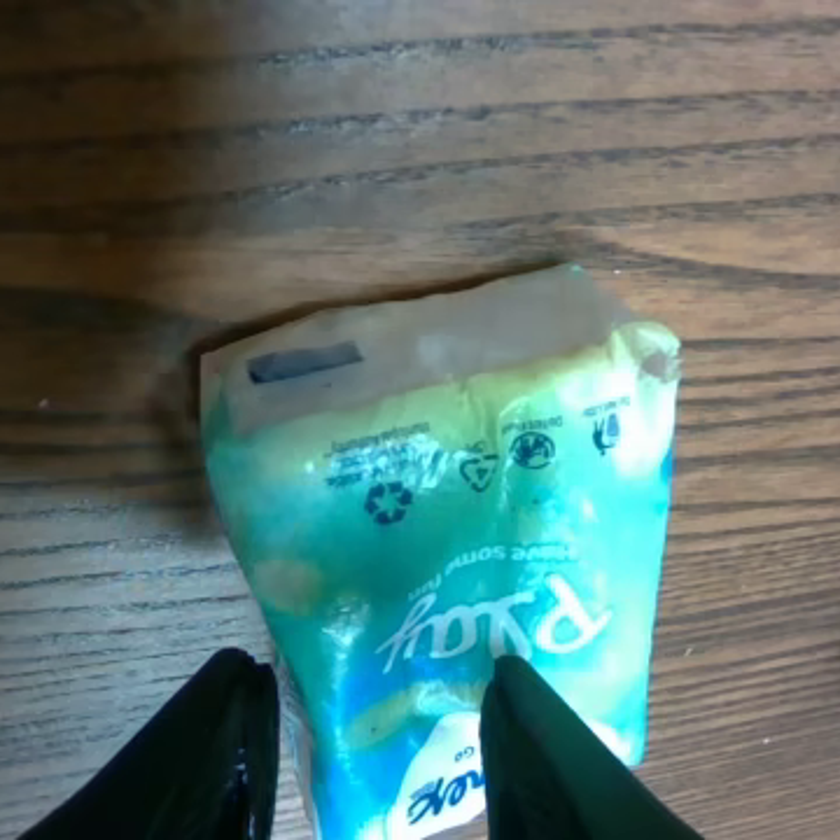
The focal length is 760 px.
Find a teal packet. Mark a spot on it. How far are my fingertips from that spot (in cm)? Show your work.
Where the fingertips would meet: at (363, 689), depth ≈ 9.5 cm
Teal packet: at (439, 430), depth ≈ 7.9 cm
Ahead = object depth − fingertip depth = 7.9 − 9.5 = -1.6 cm
Right of the fingertips ≈ 0.8 cm
Down from the fingertips ≈ -3.3 cm
Distance = √(ahead² + right² + down²) = √((-1.6)² + 0.8² + (-3.3)²) = 3.8 cm
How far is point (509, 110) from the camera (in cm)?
9.0
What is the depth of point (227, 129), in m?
0.08
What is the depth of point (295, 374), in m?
0.09
